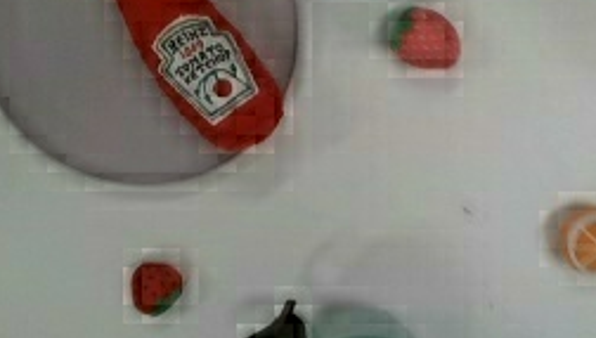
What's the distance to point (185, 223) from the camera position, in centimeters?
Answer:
Around 57.4 centimeters.
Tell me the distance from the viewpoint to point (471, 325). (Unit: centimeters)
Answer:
Around 55.2 centimeters.
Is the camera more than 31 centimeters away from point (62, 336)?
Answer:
Yep.
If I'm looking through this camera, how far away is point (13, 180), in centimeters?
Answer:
Around 57.6 centimeters.
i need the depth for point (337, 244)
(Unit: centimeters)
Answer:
Around 56.7 centimeters.
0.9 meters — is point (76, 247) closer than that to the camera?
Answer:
Yep.
